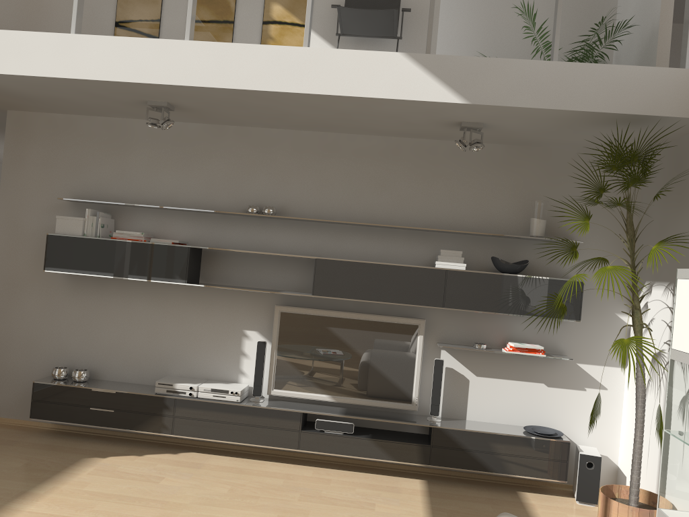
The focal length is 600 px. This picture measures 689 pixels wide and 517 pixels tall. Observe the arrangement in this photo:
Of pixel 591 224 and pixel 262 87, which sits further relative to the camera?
pixel 591 224

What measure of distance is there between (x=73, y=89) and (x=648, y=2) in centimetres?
467

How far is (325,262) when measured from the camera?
4.63 metres

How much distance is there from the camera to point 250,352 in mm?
4972

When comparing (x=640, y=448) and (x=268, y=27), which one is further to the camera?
(x=268, y=27)

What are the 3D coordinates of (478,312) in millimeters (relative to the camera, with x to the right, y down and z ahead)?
(1078, 437, 4815)

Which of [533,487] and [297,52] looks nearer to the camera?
[297,52]

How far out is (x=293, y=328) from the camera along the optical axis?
4851 mm

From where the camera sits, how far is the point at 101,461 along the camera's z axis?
445 cm

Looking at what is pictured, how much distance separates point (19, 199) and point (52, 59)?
5.47 ft

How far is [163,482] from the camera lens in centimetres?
416

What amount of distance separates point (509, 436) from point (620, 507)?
37.6 inches

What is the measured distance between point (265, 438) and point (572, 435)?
2428 millimetres

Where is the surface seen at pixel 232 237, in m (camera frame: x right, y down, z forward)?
(-0.94, -0.18, 5.00)

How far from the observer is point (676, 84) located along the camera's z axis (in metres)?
3.65

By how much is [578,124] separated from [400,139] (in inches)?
56.3

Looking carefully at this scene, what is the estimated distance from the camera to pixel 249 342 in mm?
4974

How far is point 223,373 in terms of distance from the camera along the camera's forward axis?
499 cm

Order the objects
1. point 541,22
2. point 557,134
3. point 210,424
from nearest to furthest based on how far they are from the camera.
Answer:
point 557,134, point 210,424, point 541,22

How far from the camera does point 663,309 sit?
4142mm

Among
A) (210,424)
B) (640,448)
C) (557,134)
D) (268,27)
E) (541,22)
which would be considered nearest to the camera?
(640,448)

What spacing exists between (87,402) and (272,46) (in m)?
3.12

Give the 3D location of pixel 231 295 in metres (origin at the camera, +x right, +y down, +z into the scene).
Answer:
(-0.94, 0.31, 4.99)
